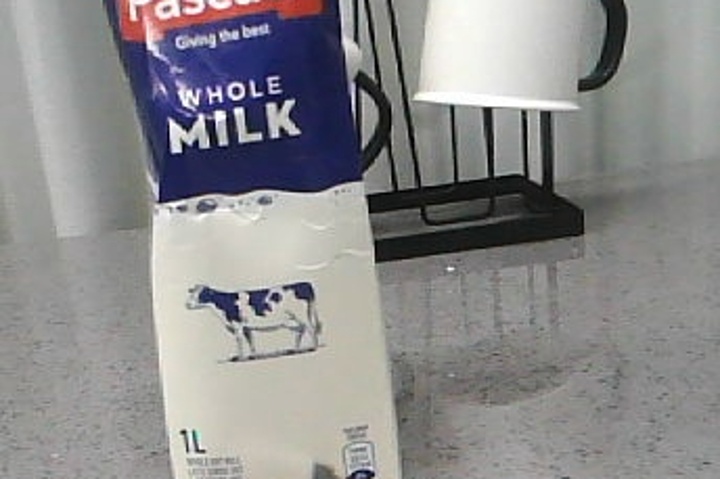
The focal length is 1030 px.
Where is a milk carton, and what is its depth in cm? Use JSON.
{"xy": [254, 212], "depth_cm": 29.4}
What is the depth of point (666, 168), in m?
0.77
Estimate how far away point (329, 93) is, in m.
0.29
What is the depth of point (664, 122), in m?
0.78
